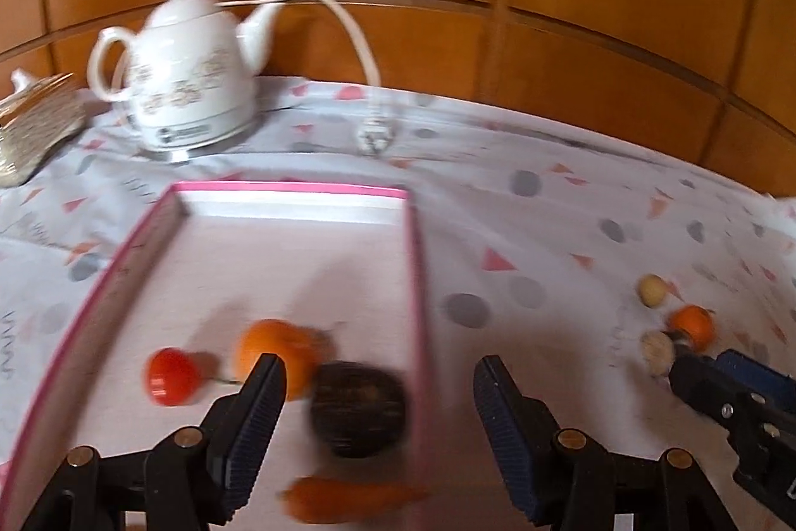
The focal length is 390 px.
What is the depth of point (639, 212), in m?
0.343
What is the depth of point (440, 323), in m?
0.226
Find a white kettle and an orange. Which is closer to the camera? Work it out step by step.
White kettle: pixel (193, 63), depth ≈ 31.2 cm
Orange: pixel (292, 343), depth ≈ 17.0 cm
Depths: 17.0 < 31.2
Closer to the camera: orange
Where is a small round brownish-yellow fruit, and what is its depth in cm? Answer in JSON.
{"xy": [653, 289], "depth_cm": 25.1}
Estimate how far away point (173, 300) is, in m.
0.222
